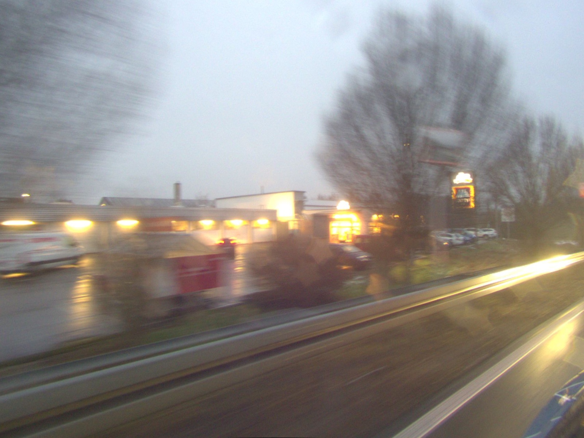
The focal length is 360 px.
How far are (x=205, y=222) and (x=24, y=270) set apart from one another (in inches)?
1077

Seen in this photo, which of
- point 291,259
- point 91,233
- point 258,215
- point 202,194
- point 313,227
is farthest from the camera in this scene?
point 202,194

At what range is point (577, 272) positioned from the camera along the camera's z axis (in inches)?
436

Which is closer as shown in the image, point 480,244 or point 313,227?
point 313,227

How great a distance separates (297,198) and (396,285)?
133ft

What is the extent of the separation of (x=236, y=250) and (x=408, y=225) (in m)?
20.5

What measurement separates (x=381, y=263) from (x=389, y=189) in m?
10.2

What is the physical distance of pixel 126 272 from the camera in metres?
8.06

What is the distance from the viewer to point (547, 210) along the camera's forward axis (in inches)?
761

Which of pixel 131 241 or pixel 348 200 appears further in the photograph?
pixel 348 200

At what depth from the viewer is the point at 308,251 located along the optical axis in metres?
13.4

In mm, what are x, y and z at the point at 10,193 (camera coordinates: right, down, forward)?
(-3151, -276, 3914)

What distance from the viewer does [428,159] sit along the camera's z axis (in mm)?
6635

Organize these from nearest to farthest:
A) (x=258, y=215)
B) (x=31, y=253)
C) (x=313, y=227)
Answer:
(x=313, y=227) < (x=31, y=253) < (x=258, y=215)

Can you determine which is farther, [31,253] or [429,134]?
[31,253]

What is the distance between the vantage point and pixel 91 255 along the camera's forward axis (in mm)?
7558

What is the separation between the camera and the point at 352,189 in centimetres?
1135

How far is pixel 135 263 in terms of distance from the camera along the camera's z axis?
917 cm

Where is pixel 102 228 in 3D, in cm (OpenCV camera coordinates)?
(-448, 21, 837)

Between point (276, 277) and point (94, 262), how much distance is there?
20.3 feet

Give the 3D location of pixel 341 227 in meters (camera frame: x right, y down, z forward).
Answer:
(7.96, 1.35, 59.06)

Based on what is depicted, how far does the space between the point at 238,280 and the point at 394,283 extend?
810 centimetres

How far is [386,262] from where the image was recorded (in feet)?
67.3
